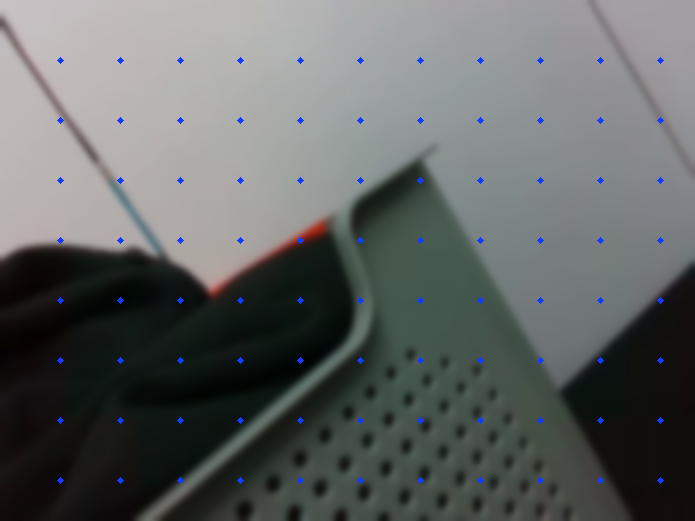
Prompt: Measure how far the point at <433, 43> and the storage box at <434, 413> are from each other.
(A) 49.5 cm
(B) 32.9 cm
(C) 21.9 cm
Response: (B)

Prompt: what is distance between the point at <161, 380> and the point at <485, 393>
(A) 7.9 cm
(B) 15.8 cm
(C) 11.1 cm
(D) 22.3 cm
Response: (C)

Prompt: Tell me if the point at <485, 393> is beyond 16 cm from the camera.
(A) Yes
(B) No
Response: (A)

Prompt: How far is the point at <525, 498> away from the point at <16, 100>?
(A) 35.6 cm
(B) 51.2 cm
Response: (A)

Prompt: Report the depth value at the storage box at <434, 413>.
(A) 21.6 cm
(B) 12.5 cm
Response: (A)

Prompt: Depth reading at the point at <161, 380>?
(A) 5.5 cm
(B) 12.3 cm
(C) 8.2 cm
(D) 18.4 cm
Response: (D)

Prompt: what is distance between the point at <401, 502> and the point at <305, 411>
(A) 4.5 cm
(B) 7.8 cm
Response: (A)

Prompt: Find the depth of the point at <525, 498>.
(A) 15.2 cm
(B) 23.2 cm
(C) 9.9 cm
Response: (B)

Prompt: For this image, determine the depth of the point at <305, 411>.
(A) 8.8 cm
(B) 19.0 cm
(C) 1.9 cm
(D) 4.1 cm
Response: (B)

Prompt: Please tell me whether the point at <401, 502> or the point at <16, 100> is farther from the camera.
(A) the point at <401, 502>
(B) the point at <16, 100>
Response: (B)

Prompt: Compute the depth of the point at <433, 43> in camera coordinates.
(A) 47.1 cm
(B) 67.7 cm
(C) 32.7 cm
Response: (A)

